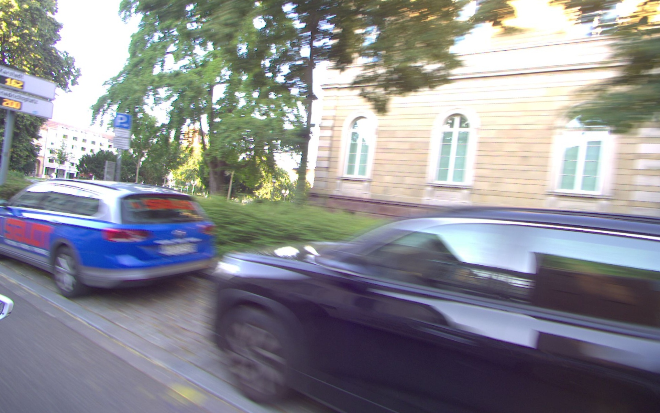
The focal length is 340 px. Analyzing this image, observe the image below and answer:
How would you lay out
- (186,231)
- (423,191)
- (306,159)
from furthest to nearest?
1. (423,191)
2. (306,159)
3. (186,231)

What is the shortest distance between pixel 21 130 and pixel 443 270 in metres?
43.0

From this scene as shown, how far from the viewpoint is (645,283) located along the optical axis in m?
2.51

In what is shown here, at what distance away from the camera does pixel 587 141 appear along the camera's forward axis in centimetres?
386

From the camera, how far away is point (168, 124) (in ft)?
49.0

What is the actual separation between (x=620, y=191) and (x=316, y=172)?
13997 millimetres

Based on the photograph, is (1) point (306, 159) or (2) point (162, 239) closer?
(2) point (162, 239)

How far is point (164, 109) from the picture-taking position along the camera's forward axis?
16413 millimetres

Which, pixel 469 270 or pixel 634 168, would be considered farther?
pixel 634 168

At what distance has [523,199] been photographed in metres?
14.8

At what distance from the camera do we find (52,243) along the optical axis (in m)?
4.40

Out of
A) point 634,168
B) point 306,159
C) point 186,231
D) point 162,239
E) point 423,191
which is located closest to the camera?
point 162,239

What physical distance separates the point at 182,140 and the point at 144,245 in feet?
52.2

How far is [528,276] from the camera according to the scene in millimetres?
1717

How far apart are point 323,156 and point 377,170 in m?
3.57

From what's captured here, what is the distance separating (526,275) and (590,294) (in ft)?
4.59

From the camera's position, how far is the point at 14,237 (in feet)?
16.4

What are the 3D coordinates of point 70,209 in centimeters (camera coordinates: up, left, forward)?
(7, 348, 452)

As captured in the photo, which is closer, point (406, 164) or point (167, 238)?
point (167, 238)

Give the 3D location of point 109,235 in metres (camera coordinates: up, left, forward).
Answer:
(-0.22, 2.65, 4.05)

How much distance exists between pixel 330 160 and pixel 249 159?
4.61 metres

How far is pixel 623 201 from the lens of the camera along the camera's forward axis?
13128 mm

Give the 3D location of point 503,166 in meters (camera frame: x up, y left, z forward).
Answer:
(2.15, -7.72, 15.28)
